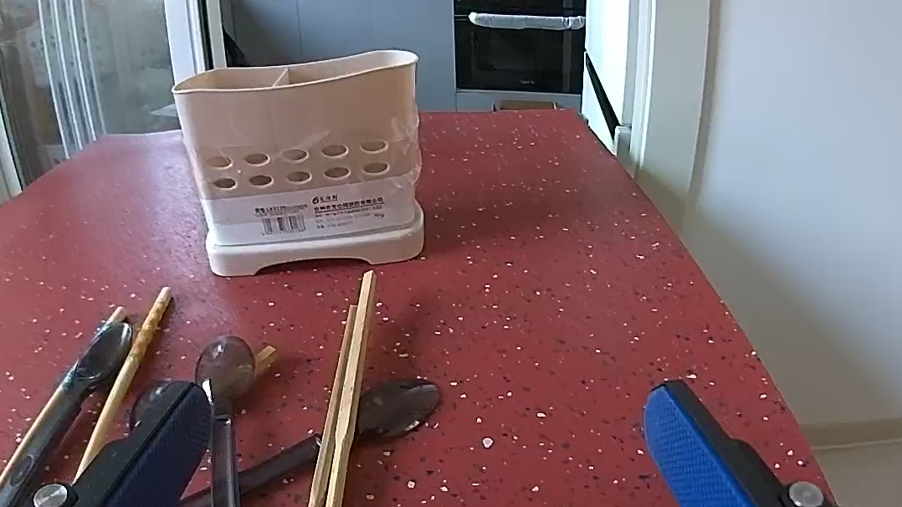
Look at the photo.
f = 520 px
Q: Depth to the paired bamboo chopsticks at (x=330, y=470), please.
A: 18.9 cm or so.
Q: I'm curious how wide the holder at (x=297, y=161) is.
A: About 14.7 cm, judging by the image.
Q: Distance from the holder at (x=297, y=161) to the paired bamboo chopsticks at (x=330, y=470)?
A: About 18.6 cm.
